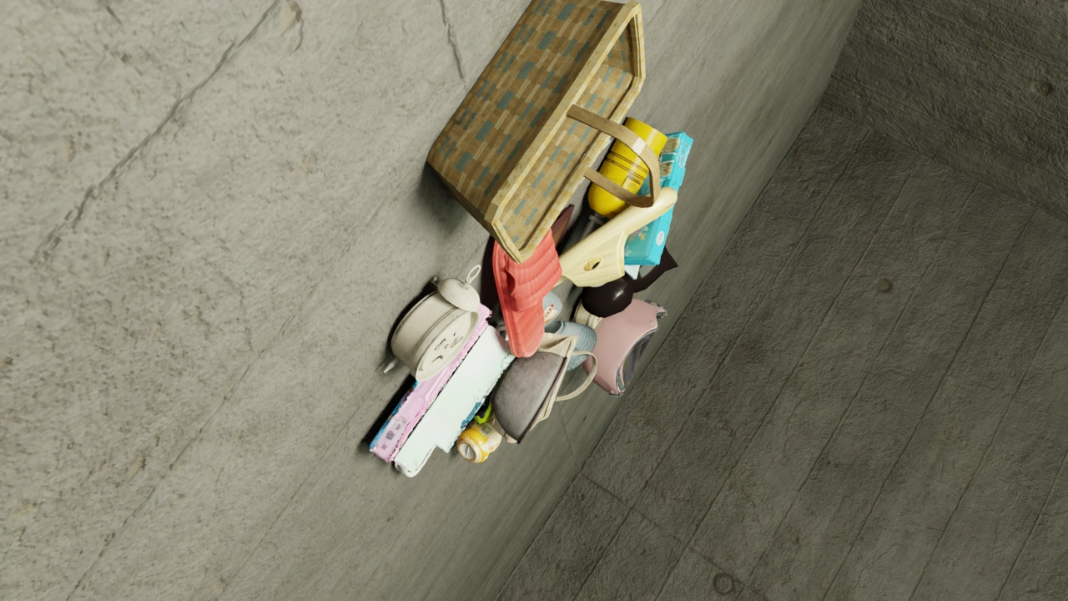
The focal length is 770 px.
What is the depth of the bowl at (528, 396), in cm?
111.4
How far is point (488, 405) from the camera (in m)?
1.268
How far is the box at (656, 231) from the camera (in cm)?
129.9
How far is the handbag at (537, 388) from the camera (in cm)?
127.8
